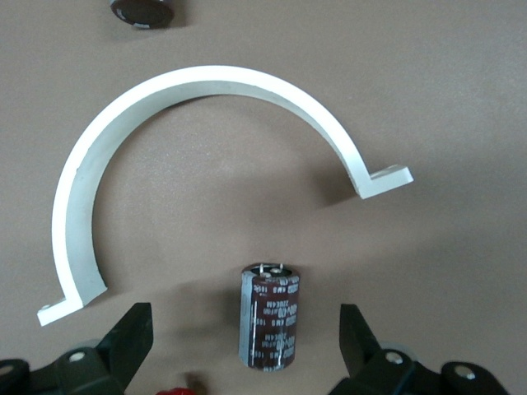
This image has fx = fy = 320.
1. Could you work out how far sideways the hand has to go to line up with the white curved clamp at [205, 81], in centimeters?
Left: 1.9 cm.
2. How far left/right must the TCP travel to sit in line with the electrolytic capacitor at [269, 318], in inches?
Right: 0.5 in.
